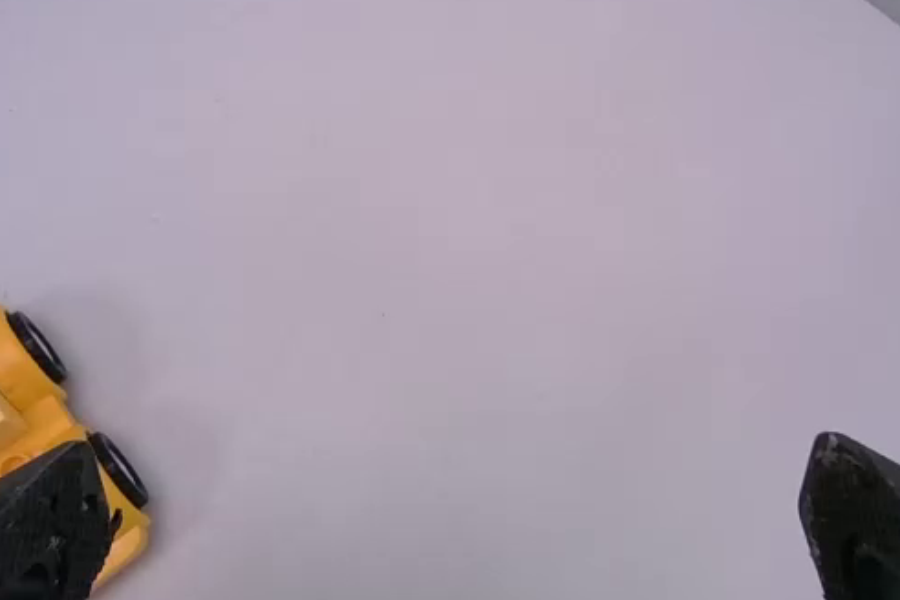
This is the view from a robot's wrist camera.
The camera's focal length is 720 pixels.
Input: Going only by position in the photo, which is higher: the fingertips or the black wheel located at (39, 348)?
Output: the black wheel located at (39, 348)
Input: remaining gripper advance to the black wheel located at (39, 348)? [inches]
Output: approx. 4.1 inches
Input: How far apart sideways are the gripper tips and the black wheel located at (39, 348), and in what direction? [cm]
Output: 12.5 centimetres left
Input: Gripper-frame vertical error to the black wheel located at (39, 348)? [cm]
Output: 5.7 centimetres down
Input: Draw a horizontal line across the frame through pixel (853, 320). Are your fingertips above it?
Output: no
